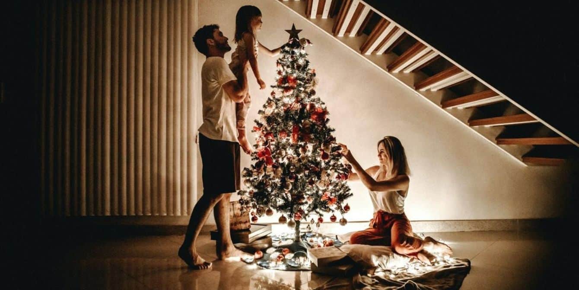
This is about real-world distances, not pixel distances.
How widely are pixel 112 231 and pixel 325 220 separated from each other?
1981 mm

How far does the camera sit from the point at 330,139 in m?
2.50

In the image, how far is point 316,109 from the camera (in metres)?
2.51

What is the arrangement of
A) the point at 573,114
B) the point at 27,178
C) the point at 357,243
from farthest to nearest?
1. the point at 27,178
2. the point at 357,243
3. the point at 573,114

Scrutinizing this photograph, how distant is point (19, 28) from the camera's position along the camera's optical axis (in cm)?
315

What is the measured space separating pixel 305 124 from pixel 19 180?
2.66 metres

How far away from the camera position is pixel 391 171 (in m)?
2.68

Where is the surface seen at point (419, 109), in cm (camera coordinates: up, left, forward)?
(34, -124, 336)

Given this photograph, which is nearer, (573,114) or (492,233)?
(573,114)

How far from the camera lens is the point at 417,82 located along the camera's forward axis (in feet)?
10.6

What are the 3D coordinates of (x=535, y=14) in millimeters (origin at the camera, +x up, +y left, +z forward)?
(871, -1650, 2355)

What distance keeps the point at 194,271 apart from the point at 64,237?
65.7 inches

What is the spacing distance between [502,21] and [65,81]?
3.47m

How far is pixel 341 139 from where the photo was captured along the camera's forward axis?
3.33 meters

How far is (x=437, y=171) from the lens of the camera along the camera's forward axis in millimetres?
3393

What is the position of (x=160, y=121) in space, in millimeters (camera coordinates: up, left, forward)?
(208, 1165, 3162)

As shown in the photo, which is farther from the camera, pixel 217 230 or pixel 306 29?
pixel 306 29

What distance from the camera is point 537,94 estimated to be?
212 centimetres

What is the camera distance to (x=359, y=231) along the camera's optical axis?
271 centimetres

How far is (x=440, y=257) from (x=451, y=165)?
119cm

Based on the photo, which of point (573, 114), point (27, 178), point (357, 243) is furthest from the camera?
point (27, 178)

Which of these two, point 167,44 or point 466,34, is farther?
point 167,44

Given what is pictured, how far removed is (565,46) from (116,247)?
3.48 metres
